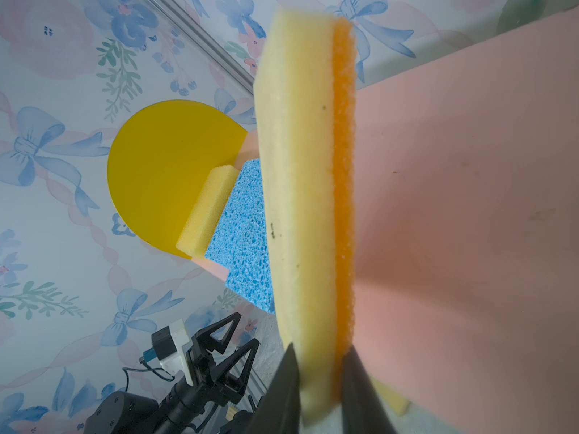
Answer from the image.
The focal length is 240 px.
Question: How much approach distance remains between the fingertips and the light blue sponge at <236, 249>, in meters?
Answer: About 0.137 m.

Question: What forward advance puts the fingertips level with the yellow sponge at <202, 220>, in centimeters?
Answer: About 19.9 cm.

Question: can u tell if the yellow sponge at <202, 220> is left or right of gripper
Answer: Left.

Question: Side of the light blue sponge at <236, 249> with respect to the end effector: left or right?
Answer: Left.

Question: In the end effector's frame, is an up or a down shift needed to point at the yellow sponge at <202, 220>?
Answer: Down.

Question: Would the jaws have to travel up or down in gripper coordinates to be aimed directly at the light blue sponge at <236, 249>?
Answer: Down.

